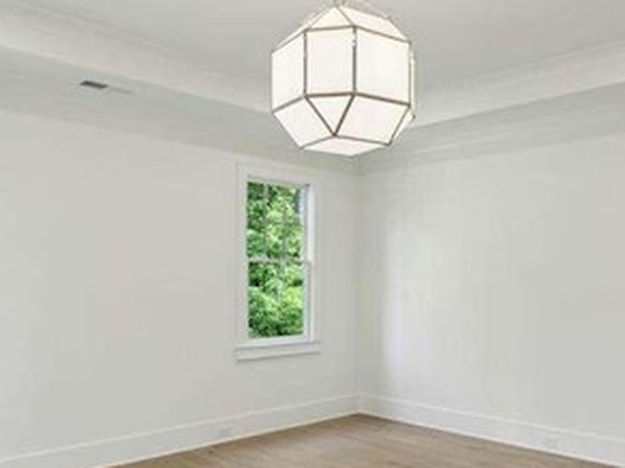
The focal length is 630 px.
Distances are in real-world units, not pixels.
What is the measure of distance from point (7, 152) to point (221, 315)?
209cm

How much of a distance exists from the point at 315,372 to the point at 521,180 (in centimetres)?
268

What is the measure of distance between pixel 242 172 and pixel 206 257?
860mm

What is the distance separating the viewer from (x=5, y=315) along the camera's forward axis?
4.33 m

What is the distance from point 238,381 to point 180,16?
123 inches

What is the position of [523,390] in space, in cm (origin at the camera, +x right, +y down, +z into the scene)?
(181, 134, 524)

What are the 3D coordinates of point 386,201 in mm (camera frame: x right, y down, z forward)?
(768, -314, 6494)

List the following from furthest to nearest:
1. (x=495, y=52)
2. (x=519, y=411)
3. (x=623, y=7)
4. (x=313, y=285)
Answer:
(x=313, y=285) > (x=519, y=411) > (x=495, y=52) > (x=623, y=7)

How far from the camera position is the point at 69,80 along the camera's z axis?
4340 mm

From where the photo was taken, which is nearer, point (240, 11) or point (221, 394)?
point (240, 11)

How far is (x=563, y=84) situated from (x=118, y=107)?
3.25 metres

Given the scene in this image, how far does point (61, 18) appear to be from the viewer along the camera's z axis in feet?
12.9

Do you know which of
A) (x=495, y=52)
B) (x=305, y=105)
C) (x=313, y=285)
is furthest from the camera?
(x=313, y=285)

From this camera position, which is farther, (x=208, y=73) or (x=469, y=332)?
(x=469, y=332)

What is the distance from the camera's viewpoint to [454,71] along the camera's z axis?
4739 mm

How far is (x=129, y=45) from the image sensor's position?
429 centimetres

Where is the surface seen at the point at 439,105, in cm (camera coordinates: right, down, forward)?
(105, -103, 519)

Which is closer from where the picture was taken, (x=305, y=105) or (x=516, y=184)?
(x=305, y=105)

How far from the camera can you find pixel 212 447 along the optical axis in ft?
17.1

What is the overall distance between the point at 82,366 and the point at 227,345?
128 cm

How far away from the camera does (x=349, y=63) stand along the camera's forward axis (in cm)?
262

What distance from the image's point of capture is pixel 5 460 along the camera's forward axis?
423 cm

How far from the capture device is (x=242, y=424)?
555cm
